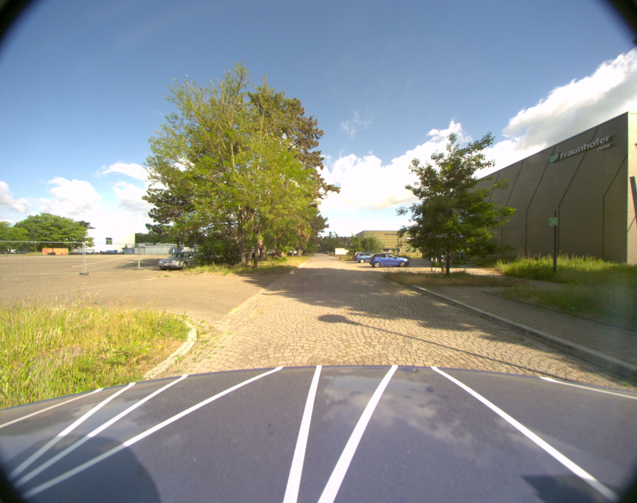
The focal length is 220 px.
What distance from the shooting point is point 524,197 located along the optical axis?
68.0 feet

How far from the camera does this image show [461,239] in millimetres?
9869

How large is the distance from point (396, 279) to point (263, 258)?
17.1 m

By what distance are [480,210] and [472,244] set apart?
1620 mm

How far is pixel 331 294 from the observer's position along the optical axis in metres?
8.56

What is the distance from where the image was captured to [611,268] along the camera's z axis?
40.9 ft

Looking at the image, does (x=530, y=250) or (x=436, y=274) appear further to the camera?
(x=530, y=250)

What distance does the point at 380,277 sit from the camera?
15.4 m

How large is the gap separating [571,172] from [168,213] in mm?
32623

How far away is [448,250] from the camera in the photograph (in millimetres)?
11330

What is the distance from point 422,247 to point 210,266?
48.0 feet

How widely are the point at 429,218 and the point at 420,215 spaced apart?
0.75 meters

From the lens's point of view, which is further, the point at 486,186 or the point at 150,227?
the point at 486,186

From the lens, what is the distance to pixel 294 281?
12.8 metres

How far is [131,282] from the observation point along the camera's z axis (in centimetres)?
1198

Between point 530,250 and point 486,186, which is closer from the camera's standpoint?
point 530,250

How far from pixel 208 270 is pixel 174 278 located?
6.61 feet

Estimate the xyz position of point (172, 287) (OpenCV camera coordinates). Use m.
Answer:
(-6.55, 1.50, 9.95)

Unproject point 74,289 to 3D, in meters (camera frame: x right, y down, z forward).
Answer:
(-10.34, 1.51, 9.42)

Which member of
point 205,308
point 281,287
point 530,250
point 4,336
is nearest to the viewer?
point 4,336

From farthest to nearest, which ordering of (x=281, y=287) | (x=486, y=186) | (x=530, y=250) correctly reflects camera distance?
(x=486, y=186) > (x=530, y=250) > (x=281, y=287)

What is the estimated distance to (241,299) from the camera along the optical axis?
800 cm

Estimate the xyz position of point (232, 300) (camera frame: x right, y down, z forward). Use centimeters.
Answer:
(-301, 160, 769)
